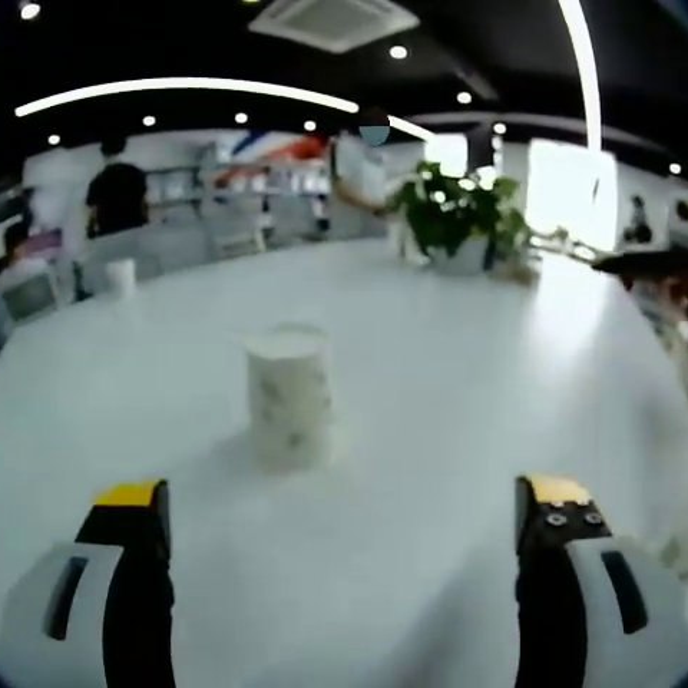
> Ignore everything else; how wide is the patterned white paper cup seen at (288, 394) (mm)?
51 mm
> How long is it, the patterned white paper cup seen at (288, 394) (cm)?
9.5 cm
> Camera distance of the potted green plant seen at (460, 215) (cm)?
62.3 cm
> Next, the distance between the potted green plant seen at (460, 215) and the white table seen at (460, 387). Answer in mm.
525 mm
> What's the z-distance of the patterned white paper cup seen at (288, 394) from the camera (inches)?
7.0 in
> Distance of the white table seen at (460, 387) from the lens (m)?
0.277 m
